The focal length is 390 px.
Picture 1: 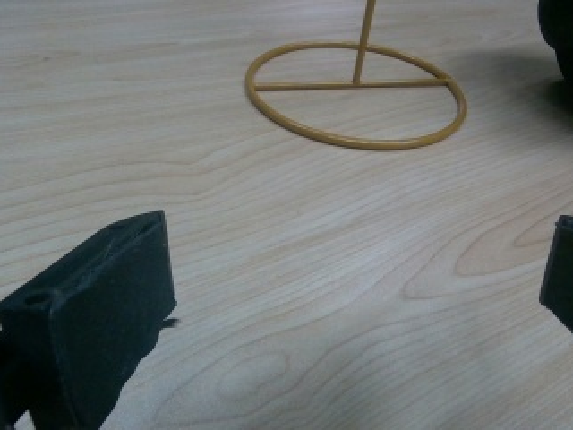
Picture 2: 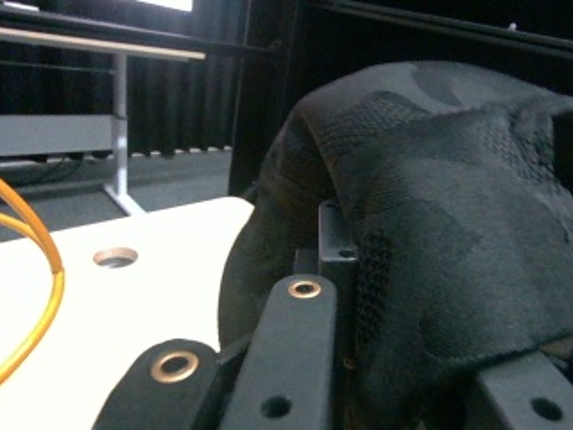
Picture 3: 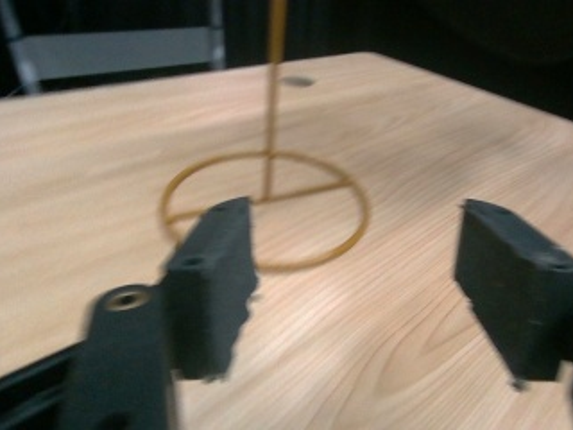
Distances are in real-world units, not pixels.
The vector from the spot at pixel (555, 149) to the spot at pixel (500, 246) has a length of 17.9 in.
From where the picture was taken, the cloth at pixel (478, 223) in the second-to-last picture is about 2.6 in away.
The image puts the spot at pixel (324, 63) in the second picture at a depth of 53.3 in.
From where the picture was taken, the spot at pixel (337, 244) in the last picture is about 10.8 in away.
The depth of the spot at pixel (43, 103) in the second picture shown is 73.3 in.
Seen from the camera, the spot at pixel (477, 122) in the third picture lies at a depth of 19.1 in.
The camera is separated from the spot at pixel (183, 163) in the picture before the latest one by 95.4 in.
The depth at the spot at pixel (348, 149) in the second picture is 3.4 in.
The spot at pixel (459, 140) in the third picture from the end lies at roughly 9.5 in from the camera.
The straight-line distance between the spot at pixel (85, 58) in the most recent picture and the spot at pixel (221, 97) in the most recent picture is 54.3 in.
